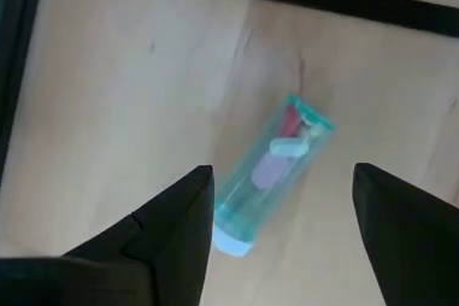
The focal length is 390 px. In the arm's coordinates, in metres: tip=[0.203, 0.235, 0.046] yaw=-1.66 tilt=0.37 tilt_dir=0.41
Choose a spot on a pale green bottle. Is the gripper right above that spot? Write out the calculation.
Pale green bottle: pixel (270, 174)
Where the gripper would land: (294, 159)
Error right in the image ≈ -0.010 m
Error up in the image ≈ -0.007 m
Image right, in the arm's axes = (cos(yaw), sin(yaw)) = (cos(-1.66), sin(-1.66)) = (-0.089, -0.996)
Image up, in the arm's axes = (-sin(yaw), cos(yaw)) = (0.996, -0.089)
Move = error right × image right + error up × image up = -0.010 × (-0.089, -0.996) + (-0.007) × (0.996, -0.089) = (-0.006, 0.011) m
Target = tip + move = (0.203, 0.235) + (-0.006, 0.011) = (0.197, 0.246) m
Distance to move = √((-0.006)² + 0.011²) = 0.013 m
Lined up (within 0.02 m)? 0.013 < 0.02, so yes
